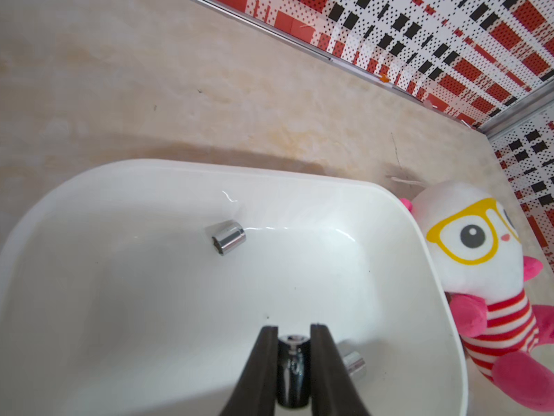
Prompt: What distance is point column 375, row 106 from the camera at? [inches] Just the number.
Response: 14.6

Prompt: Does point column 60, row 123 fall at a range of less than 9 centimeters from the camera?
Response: no

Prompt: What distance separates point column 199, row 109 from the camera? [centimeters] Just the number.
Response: 23.2

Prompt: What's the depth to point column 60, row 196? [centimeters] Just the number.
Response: 10.4

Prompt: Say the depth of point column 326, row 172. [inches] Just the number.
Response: 10.6

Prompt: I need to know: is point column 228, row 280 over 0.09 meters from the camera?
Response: yes

